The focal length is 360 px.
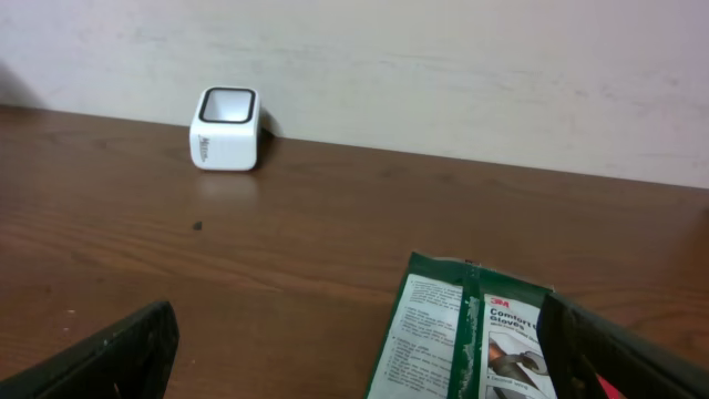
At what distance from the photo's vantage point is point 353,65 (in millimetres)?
546

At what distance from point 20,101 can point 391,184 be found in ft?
2.263

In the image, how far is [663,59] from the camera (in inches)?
19.59

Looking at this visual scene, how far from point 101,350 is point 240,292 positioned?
0.265 meters

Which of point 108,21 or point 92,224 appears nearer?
point 92,224

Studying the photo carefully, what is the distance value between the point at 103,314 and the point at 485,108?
543 millimetres

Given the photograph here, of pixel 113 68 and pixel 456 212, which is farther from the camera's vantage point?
pixel 113 68

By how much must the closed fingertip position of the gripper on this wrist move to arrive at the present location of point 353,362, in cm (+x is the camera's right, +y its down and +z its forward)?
(0.2, 8.9, 17.5)

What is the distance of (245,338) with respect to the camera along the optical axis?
280 mm

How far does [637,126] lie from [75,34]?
2.935 ft

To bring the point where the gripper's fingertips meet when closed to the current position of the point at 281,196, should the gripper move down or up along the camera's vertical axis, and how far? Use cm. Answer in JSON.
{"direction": "up", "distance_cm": 3.6}

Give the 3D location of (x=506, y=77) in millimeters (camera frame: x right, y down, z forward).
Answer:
(231, -179, 530)

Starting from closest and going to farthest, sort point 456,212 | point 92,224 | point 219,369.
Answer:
point 219,369, point 92,224, point 456,212

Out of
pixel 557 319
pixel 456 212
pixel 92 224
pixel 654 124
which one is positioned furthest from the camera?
pixel 654 124

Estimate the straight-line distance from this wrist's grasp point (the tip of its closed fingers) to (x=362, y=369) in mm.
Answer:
194

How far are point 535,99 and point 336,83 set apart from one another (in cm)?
30.5

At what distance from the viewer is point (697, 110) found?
52.7 cm

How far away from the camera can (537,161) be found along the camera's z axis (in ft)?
1.950

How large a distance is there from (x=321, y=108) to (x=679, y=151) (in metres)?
0.570

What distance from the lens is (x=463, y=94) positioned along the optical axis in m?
0.550

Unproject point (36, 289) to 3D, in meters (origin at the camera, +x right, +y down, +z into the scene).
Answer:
(-0.269, 0.078, 0.304)

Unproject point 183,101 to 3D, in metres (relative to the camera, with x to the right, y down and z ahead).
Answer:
(-0.286, -0.164, 0.609)

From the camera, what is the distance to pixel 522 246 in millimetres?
412

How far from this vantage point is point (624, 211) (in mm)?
500

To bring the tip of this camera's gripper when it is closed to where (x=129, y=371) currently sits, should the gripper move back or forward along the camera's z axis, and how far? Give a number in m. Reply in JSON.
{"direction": "back", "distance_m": 0.019}

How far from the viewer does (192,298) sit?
310 millimetres
